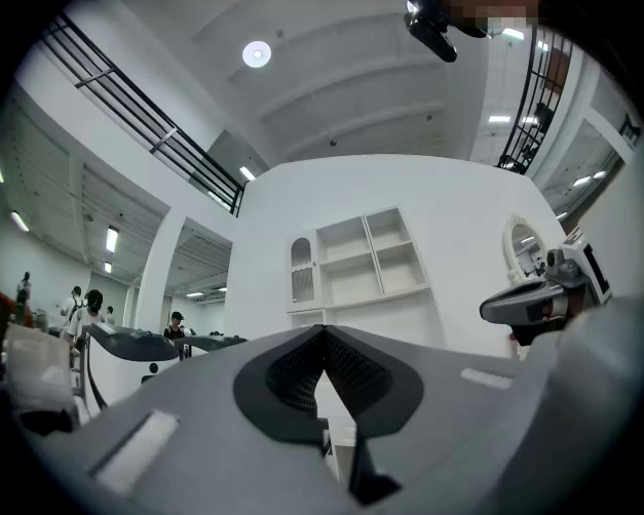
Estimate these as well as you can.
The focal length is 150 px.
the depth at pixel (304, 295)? 107.4 centimeters
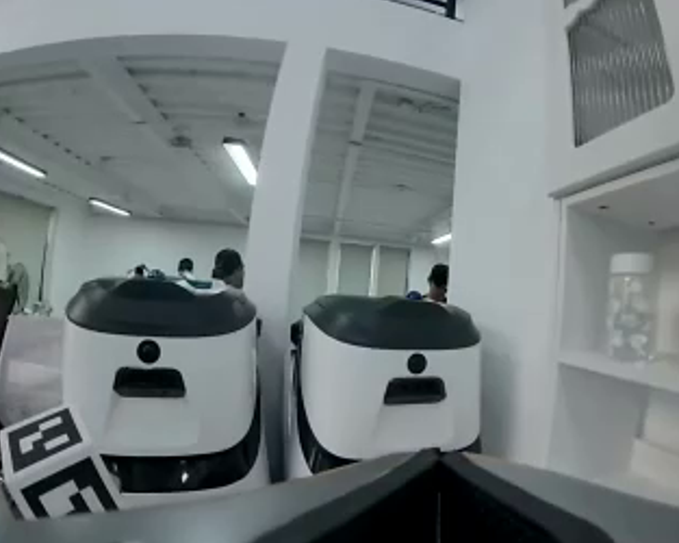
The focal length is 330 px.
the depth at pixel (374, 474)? 8.6 centimeters
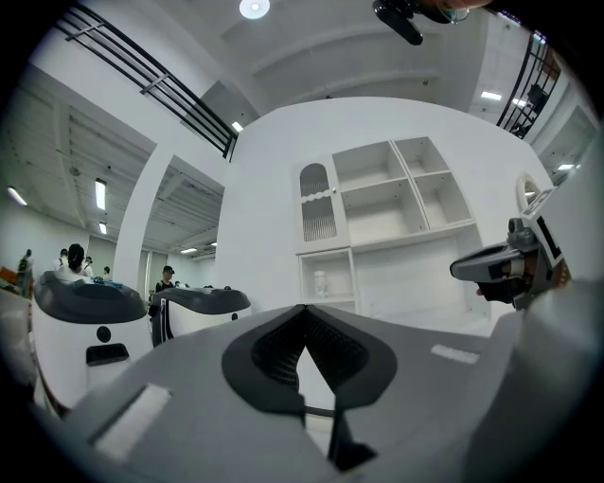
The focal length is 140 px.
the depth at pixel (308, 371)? 50.3 centimeters
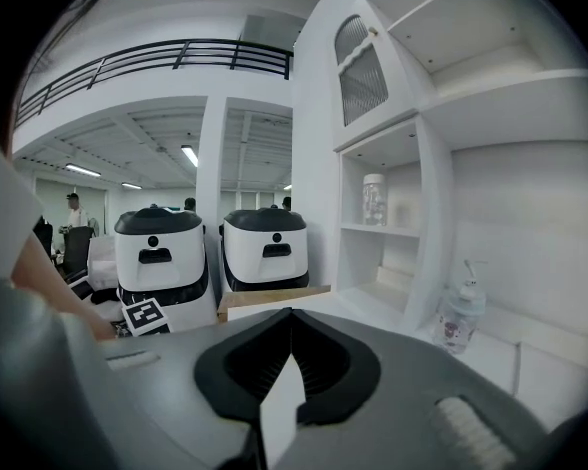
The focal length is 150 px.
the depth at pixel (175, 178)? 395.7 centimeters
